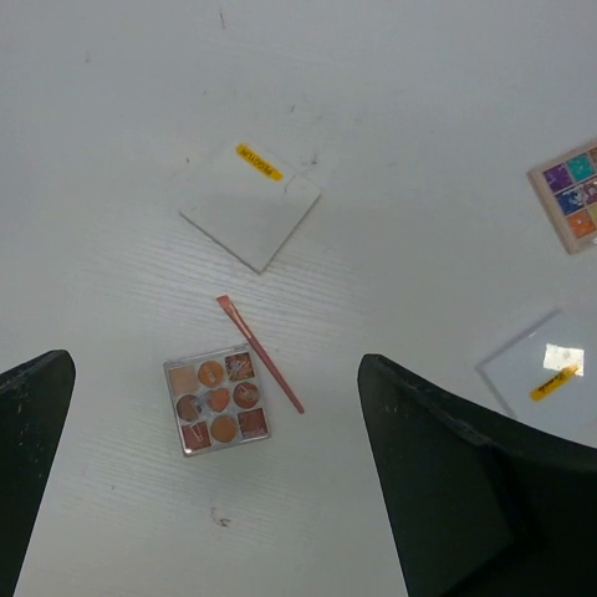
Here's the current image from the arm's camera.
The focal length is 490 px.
<question>For the next grasp on the thin pink pencil @ (261, 353), shift left or shift right? Reply in plain English.</question>
<answer>In this image, the thin pink pencil @ (261, 353) sits on the gripper's right.</answer>
<question>Distance of the thin pink pencil @ (261, 353) from the lens in inches? Reply in plain English.</question>
<answer>The distance from the camera to the thin pink pencil @ (261, 353) is 14 inches.</answer>
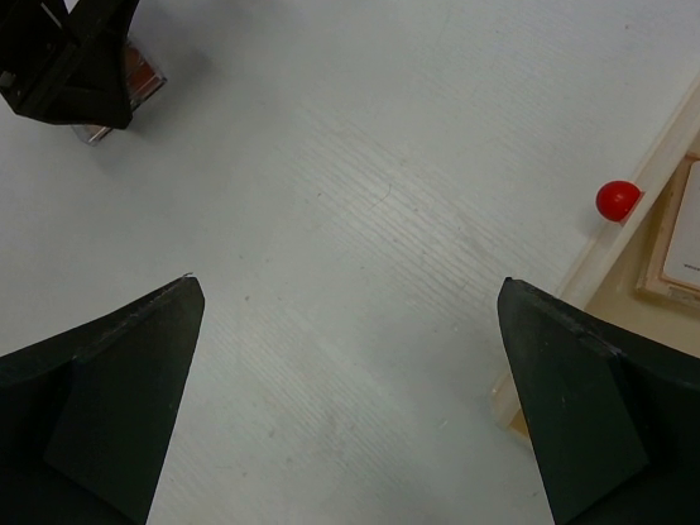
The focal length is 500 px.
<question>For the next grasp on the red knob @ (617, 199), shift left or shift right? Reply in plain English.</question>
<answer>In this image, the red knob @ (617, 199) sits on the gripper's right.</answer>
<question>Distance of the red knob @ (617, 199) from the lens in inches? Reply in plain English.</question>
<answer>The distance from the camera to the red knob @ (617, 199) is 9 inches.</answer>
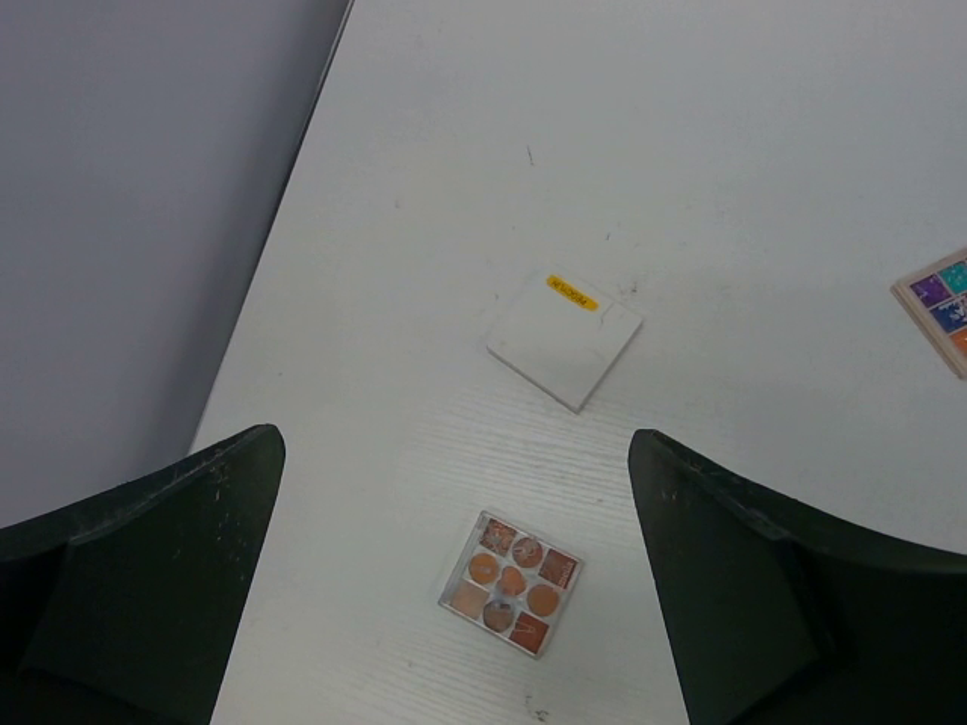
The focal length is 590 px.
<question>For the next grasp on the orange palette @ (511, 582), shift left or shift right? Reply in plain English.</question>
<answer>In this image, the orange palette @ (511, 582) sits on the gripper's right.</answer>
<question>Distance of the orange palette @ (511, 582) from the lens in inches? Reply in plain English.</question>
<answer>The distance from the camera to the orange palette @ (511, 582) is 14 inches.</answer>
